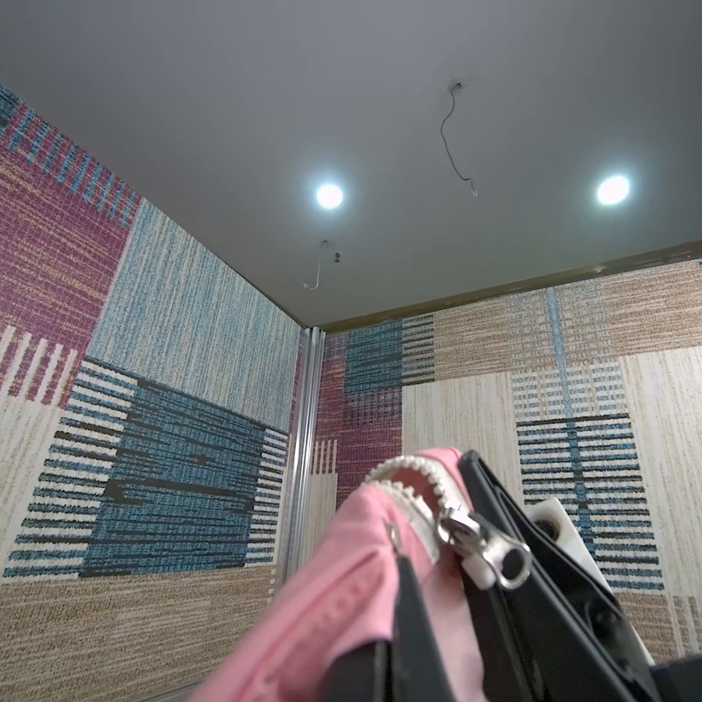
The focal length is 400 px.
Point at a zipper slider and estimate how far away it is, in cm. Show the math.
Location: (493, 553)
Edges: (436, 525), (525, 580)
Apparent span = √((525 − 436)² + (580 − 525)²) = 105 px
Actual span ≈ 2.8 cm
Depth = focal length × actual span ÷ apparent span = 400 × 2.8 ÷ 105 = 10.7 cm
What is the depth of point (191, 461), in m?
0.573
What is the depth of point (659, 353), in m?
0.598
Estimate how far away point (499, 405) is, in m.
0.669
